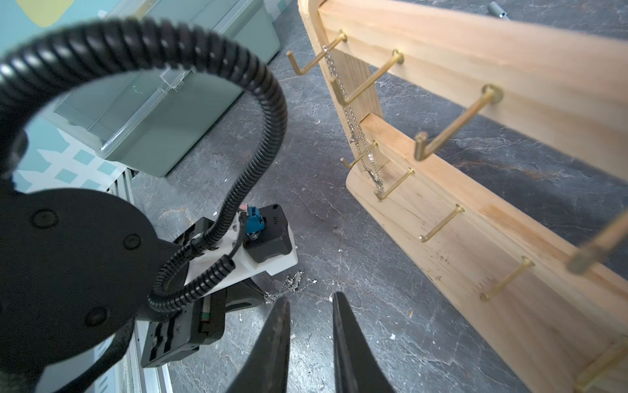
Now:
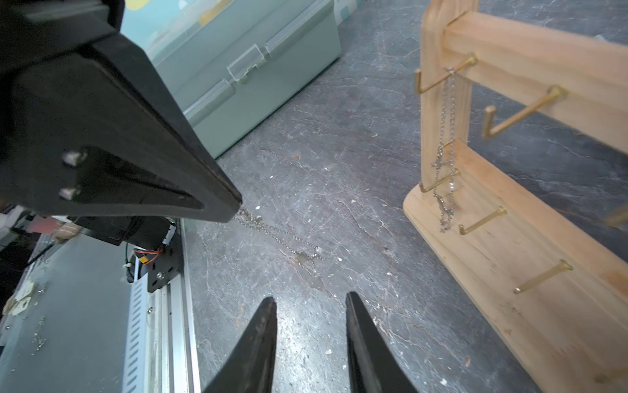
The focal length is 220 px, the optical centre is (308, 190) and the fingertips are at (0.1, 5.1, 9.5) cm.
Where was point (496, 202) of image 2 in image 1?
[405, 165]
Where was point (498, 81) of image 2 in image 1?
[364, 52]
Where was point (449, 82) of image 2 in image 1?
[328, 59]
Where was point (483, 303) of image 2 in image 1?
[418, 258]
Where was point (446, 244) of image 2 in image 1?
[384, 212]
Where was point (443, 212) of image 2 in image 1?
[375, 183]
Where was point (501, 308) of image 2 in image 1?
[432, 259]
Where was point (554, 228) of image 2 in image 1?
[447, 177]
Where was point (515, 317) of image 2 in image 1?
[443, 264]
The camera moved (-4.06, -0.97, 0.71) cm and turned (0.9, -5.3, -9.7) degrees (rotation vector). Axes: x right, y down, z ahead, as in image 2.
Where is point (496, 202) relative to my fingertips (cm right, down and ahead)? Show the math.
In image 1: (405, 165)
Lens distortion: small
Without the rotation = (405, 165) rotated by (-0.9, 5.3, 9.7) degrees = (433, 187)
Disparity in x = 433 - 496 = -63 px
Pixels from centre = 433 - 308 = 125 px
Depth = (focal length · move right - pixels from centre · move ahead) / disparity = (220 · (-4.06) - 125 · 0.71) / (-63) = (-893.2 - 88.75) / (-63) = -981.95 / (-63) = 15.6 cm
Right of the camera = (x - centre x) · depth / focal length = (496 - 308) · 15.6 / 220 = 13.3 cm
Down from the camera = (y - centre y) · depth / focal length = (202 - 190) · 15.6 / 220 = 0.9 cm
Offset = (right, down, depth) - fingertips = (13.3, 0.9, 15.6) - (0.1, 5.1, 9.5) = (13.2, -4.2, 6.1) cm
Would closing now pinch that exact spot? no
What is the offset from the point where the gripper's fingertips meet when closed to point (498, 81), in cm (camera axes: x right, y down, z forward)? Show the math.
In image 1: (364, 52)
Lens distortion: small
Without the rotation = (364, 52) rotated by (-0.9, 5.3, 9.7) degrees = (409, 66)
Disparity in x = 409 - 498 = -89 px
Pixels from centre = 409 - 308 = 101 px
Depth = (focal length · move right - pixels from centre · move ahead) / disparity = (220 · (-4.06) - 101 · 0.71) / (-89) = (-893.2 - 71.71) / (-89) = -964.91 / (-89) = 10.8 cm
Right of the camera ≈ 9.3 cm
Down from the camera ≈ -5.0 cm
Offset = (right, down, depth) - fingertips = (9.3, -5.0, 10.8) - (0.1, 5.1, 9.5) = (9.2, -10.1, 1.3) cm
Would closing now pinch that exact spot? no
